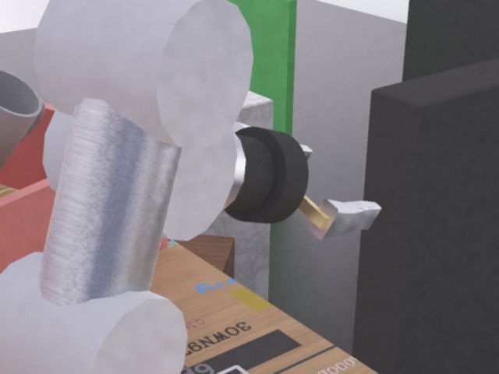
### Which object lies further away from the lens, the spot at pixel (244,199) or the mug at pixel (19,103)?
I'd go with the mug at pixel (19,103).

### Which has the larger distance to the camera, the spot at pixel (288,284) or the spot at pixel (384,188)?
The spot at pixel (288,284) is more distant.

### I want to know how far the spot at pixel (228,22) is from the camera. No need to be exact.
The spot at pixel (228,22) sits about 0.5 m away.

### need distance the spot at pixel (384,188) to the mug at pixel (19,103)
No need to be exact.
Estimated: 0.7 m.

